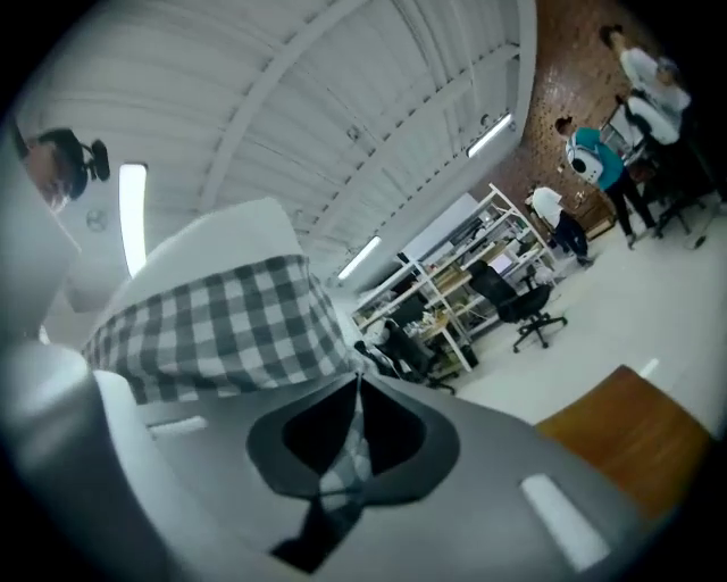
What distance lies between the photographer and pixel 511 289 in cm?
123.3
